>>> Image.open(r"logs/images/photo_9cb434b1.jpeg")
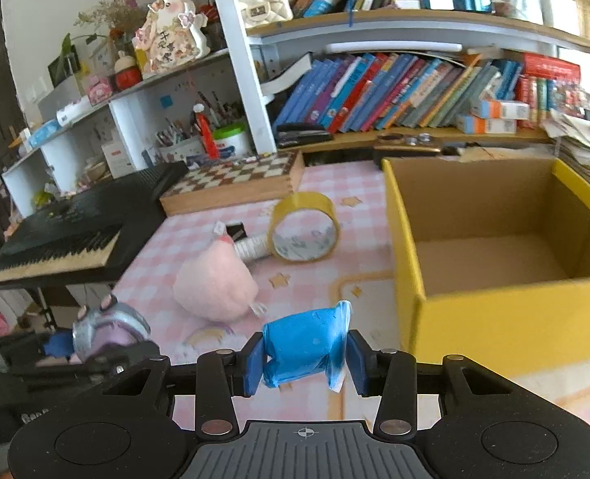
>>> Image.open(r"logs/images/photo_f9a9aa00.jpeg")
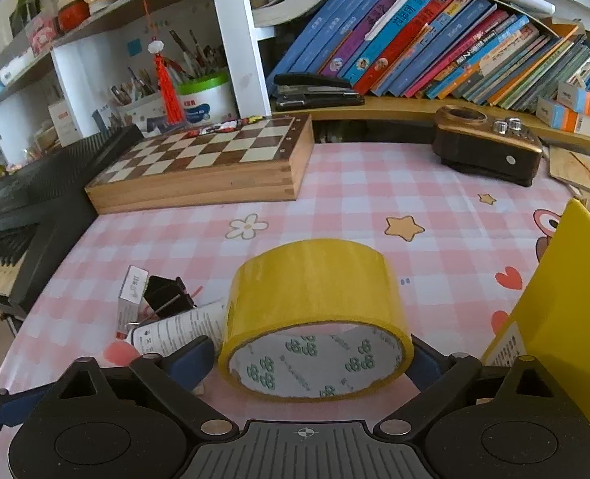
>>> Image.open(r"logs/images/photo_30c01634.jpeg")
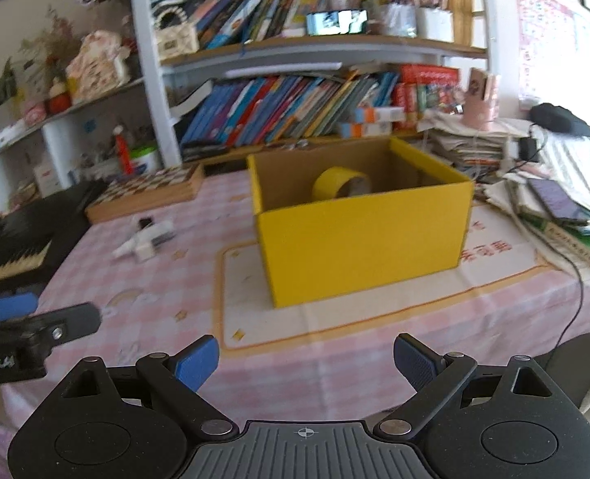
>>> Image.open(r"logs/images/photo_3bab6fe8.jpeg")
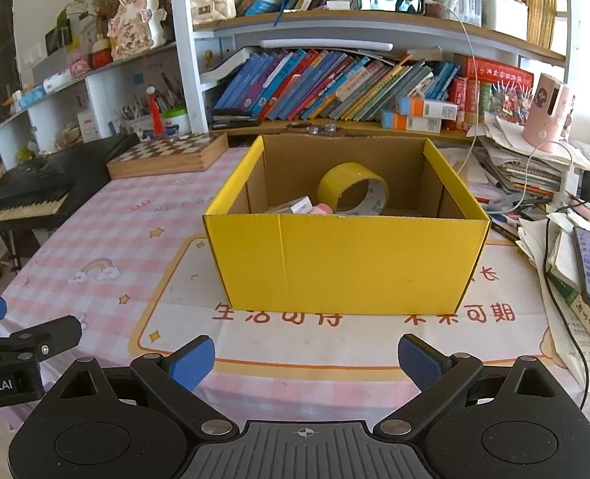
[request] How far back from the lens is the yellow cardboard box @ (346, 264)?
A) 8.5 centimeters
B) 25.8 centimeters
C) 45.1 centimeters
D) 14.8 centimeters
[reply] B
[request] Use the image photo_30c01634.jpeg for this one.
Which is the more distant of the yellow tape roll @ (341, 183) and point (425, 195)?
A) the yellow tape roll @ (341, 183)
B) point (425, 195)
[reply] A
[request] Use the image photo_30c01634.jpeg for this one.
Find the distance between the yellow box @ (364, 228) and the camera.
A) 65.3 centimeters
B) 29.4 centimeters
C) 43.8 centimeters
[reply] B
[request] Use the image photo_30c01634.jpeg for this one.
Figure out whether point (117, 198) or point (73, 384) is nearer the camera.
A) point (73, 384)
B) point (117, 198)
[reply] A
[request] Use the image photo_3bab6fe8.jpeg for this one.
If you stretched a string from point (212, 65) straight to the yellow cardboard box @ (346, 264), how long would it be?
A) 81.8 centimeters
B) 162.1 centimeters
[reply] A
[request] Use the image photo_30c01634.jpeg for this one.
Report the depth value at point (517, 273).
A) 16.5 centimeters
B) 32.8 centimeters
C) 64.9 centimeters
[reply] B
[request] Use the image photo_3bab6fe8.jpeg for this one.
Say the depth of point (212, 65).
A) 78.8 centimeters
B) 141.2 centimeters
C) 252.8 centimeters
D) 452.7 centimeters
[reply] A
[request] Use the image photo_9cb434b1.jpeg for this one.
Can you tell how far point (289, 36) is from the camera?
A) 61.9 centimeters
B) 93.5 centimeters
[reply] A
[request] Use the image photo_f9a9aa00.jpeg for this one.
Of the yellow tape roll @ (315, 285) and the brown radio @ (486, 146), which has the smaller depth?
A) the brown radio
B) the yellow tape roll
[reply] B
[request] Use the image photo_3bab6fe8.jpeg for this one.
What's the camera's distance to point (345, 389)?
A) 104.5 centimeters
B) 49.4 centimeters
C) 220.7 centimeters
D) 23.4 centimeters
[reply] D
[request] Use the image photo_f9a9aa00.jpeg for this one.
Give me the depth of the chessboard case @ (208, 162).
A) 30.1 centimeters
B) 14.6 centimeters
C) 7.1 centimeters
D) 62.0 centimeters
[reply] A
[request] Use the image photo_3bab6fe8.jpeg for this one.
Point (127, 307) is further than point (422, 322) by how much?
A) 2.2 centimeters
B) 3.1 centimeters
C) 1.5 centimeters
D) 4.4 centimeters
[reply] D
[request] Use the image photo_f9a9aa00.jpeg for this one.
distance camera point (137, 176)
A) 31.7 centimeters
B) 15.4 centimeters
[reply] A
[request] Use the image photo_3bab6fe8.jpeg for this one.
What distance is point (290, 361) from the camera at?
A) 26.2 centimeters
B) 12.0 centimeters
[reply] A
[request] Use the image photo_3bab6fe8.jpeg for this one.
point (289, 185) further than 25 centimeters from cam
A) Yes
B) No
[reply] A
